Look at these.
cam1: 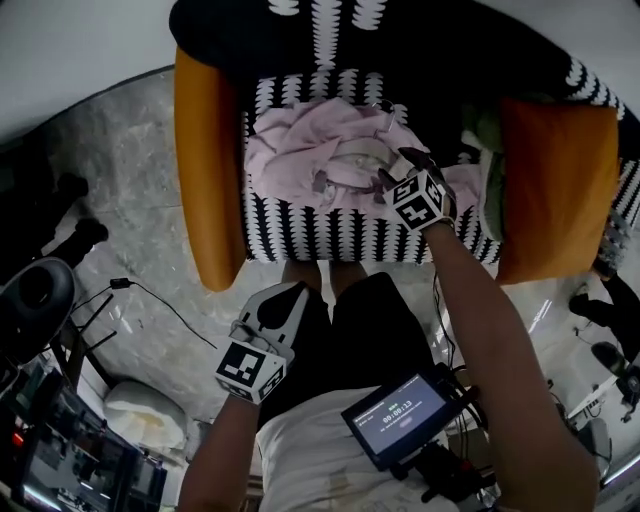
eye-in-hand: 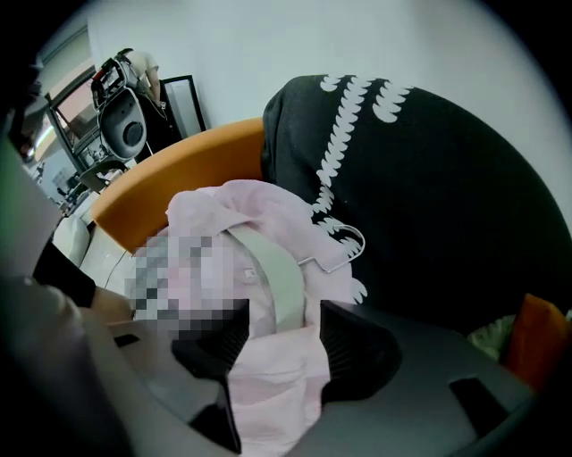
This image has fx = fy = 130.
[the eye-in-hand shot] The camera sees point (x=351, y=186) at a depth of 22 cm.
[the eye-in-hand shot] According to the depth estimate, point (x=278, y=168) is 36 cm from the camera.
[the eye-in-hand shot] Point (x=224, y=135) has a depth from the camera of 28 cm.
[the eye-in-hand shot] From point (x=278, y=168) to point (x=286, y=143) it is 7 cm.
